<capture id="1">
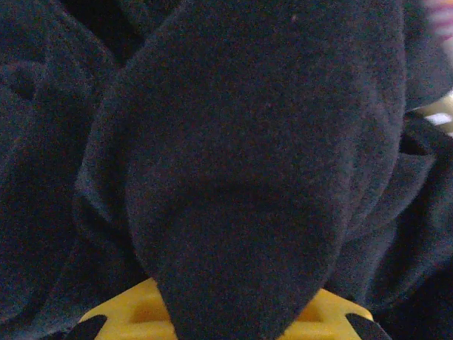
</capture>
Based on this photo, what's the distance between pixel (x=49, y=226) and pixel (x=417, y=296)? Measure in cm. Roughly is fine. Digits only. 18
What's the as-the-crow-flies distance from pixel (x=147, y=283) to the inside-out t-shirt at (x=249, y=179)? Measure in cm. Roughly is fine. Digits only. 4
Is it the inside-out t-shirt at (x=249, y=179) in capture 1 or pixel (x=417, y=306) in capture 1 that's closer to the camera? inside-out t-shirt at (x=249, y=179) in capture 1
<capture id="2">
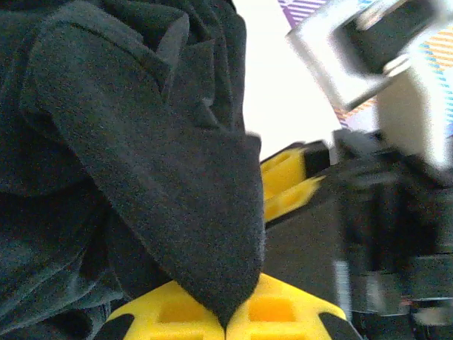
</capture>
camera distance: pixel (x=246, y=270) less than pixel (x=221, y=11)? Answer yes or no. yes
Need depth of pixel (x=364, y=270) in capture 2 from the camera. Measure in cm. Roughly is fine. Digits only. 12
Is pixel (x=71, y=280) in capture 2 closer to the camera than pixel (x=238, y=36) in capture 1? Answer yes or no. no
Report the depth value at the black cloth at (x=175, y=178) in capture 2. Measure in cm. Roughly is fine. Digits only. 8
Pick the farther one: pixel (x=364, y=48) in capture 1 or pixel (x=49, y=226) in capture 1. pixel (x=49, y=226) in capture 1
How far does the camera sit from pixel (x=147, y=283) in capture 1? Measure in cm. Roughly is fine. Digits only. 8
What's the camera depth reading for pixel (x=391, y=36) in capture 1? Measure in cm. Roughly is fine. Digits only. 7
